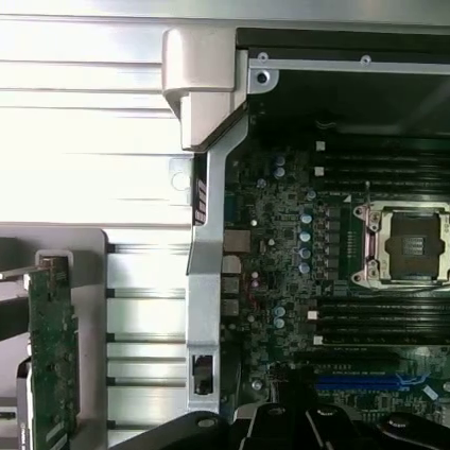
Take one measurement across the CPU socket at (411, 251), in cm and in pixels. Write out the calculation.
Actual size ≈ 7.4 cm
Endpoints: (410, 290), (413, 202)
Apparent size = √((413 − 410)² + (290 − 202)²) = 88 px
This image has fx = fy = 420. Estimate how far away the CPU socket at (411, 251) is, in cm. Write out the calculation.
Distance = focal length × actual size ÷ apparent size = 420 × 7.4 ÷ 88 = 35.3 cm
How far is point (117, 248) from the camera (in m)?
0.368
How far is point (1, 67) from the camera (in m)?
0.361
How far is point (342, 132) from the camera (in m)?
0.343
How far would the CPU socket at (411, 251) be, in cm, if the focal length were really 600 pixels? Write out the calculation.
Distance = focal length × actual size ÷ apparent size = 600 × 7.4 ÷ 88 = 50.5 cm
